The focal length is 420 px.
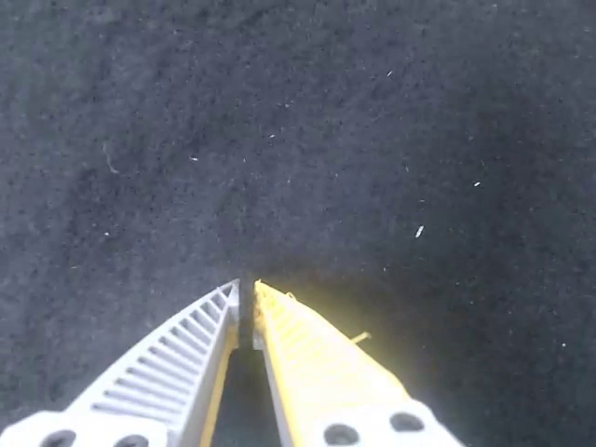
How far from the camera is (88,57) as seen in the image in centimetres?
14.0

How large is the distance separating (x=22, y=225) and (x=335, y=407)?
11.5 centimetres

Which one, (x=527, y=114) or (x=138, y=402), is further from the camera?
(x=527, y=114)

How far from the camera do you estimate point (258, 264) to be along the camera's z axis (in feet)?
0.456

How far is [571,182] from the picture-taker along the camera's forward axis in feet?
0.490

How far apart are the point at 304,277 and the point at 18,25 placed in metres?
0.127

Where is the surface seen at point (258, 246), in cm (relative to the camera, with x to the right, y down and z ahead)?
(-1.3, 0.8, 13.9)

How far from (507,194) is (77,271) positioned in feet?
0.478

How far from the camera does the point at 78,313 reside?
0.134 meters

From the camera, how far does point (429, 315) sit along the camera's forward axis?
0.464ft

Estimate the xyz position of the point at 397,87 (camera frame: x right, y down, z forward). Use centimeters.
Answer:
(3.5, -4.7, 14.7)

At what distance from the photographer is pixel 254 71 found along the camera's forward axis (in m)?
0.144

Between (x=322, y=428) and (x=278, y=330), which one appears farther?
(x=278, y=330)

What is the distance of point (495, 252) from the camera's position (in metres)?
0.145

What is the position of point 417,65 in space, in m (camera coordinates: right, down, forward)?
(0.042, -0.055, 0.148)

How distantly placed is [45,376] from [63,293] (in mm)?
26

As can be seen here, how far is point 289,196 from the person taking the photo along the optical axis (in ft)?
0.464

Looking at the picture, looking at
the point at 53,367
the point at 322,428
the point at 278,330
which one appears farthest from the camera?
the point at 53,367

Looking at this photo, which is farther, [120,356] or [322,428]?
[120,356]

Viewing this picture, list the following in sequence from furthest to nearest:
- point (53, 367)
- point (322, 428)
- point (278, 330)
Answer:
point (53, 367)
point (278, 330)
point (322, 428)

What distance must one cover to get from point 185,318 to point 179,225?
4.0 cm

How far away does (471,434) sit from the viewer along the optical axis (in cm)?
13.9
